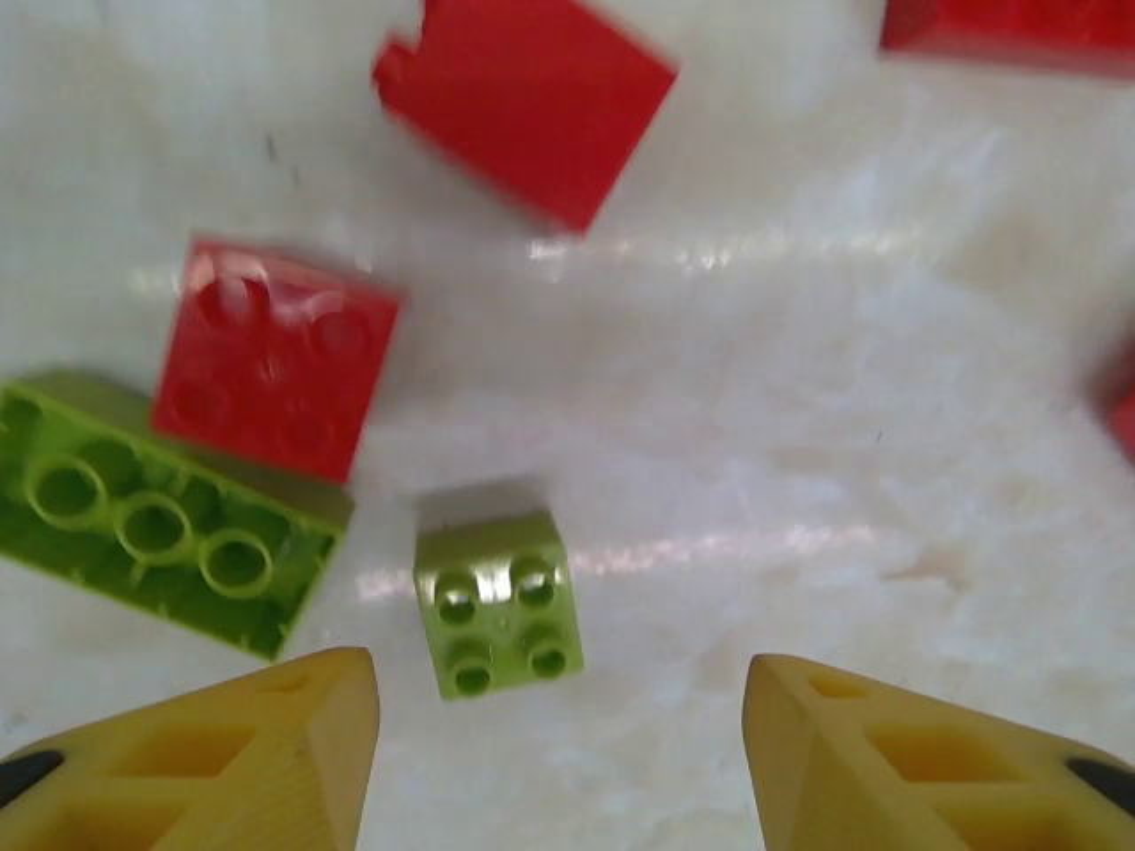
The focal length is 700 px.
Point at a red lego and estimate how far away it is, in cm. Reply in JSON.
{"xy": [277, 346], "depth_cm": 10.7}
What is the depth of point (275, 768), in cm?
6.3
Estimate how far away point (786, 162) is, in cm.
15.1
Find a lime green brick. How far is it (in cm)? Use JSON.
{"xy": [493, 584], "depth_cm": 14.3}
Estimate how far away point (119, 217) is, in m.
0.14
